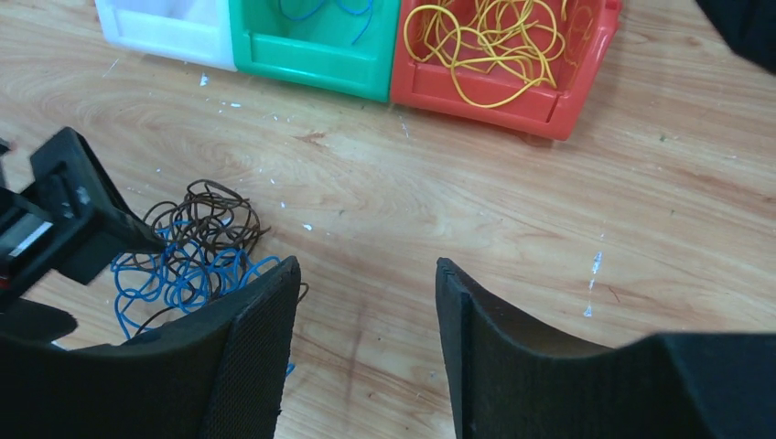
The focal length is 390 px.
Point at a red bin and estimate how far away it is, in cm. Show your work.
Location: (476, 101)
Endpoints: (397, 46), (596, 70)
Span in pixels = sqrt((596 - 397)^2 + (70 - 46)^2) = 200 px
Actual span ≈ 11.8 cm
Depth = focal length * actual span / span in pixels = 390 * 11.8 / 200 = 23.0 cm
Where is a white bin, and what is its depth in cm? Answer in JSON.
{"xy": [166, 37], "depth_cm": 30.0}
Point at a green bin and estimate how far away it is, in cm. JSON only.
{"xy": [310, 73], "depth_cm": 27.8}
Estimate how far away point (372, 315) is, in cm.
25.2
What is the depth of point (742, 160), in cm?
25.8
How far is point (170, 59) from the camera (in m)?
0.342
